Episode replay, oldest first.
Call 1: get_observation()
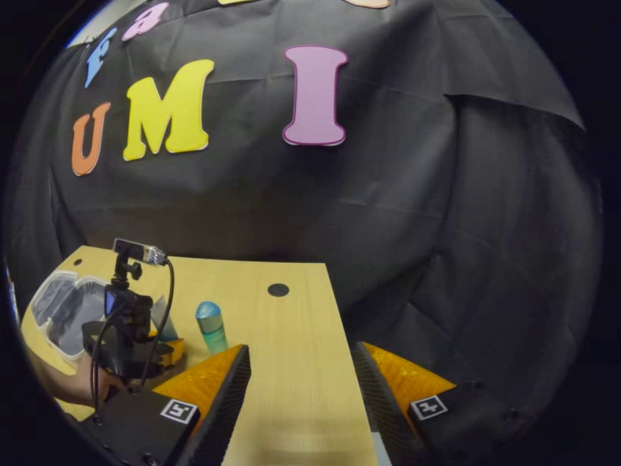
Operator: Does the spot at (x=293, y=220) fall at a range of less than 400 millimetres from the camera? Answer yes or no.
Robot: No.
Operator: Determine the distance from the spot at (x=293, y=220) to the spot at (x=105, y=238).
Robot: Approximately 692 millimetres.
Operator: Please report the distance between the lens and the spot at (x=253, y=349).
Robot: The depth is 452 millimetres.
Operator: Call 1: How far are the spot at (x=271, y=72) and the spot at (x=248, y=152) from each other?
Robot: Around 282 millimetres, point to point.
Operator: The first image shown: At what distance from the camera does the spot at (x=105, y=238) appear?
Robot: Maybe 711 millimetres.
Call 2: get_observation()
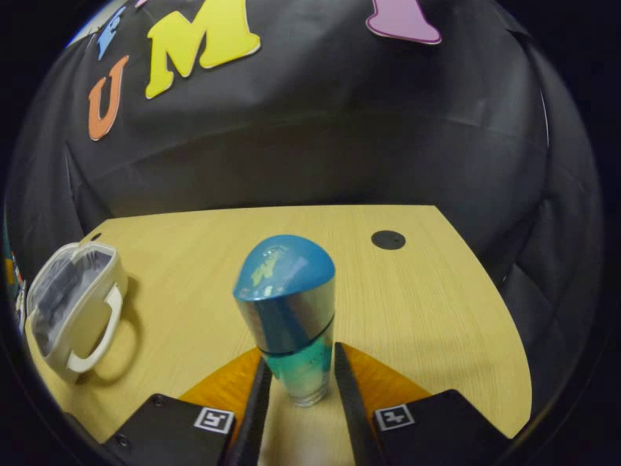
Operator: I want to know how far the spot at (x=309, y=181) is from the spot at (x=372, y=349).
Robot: Somewhere around 473 millimetres.
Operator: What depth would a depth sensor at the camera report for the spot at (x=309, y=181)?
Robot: Depth: 609 millimetres.
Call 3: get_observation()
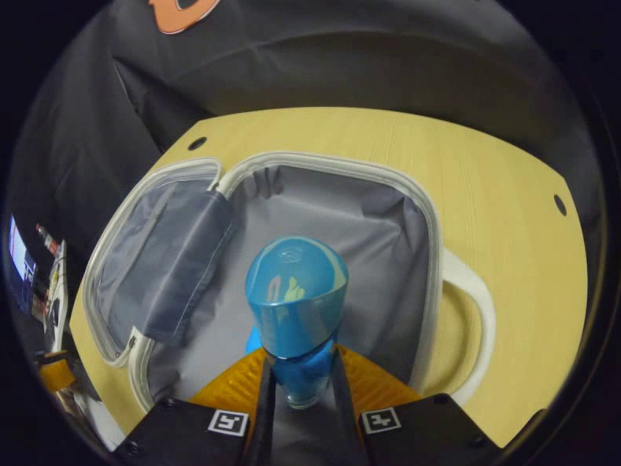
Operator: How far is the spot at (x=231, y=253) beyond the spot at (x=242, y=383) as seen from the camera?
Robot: My estimate is 190 millimetres.
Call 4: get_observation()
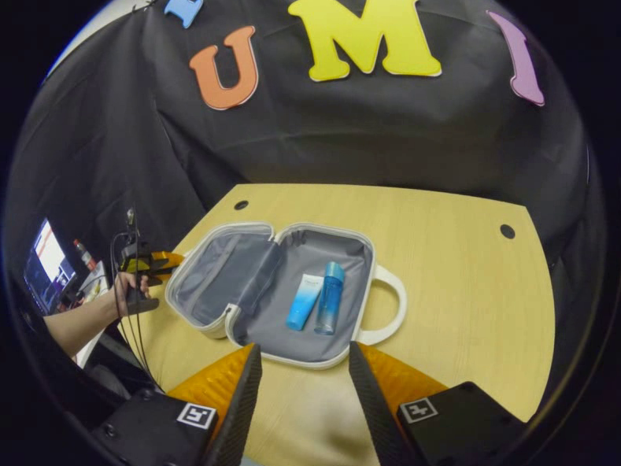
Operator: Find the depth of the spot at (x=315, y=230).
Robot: Approximately 533 millimetres.
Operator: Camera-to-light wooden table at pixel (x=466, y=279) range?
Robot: Around 446 millimetres.
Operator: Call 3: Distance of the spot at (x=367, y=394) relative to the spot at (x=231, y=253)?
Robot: Approximately 234 millimetres.
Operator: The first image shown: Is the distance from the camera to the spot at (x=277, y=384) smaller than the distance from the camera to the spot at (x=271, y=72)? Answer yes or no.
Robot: Yes.
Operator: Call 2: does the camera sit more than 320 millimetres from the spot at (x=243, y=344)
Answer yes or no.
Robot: No.
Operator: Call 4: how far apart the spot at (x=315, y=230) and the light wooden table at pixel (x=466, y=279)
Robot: Roughly 335 millimetres.
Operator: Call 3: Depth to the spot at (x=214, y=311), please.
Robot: The spot at (x=214, y=311) sits about 251 millimetres away.
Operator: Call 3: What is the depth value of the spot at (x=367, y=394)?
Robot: 83 millimetres or so.
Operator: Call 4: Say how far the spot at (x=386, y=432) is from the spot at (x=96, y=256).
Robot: Close to 1386 millimetres.
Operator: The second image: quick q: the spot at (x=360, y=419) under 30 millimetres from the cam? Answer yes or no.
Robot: No.
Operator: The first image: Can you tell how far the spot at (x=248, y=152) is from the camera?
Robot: I'd estimate 684 millimetres.
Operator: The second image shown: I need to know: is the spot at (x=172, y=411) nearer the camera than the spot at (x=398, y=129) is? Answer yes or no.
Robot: Yes.
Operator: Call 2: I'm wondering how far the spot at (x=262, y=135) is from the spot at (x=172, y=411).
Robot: approx 595 millimetres
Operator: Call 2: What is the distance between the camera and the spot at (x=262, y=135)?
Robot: Roughly 553 millimetres from the viewpoint.
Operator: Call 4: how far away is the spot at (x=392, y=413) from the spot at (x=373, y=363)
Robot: Estimated: 44 millimetres.
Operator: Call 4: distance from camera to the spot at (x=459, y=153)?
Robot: Roughly 622 millimetres from the viewpoint.
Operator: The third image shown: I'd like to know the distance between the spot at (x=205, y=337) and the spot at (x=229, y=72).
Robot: Somewhere around 606 millimetres.
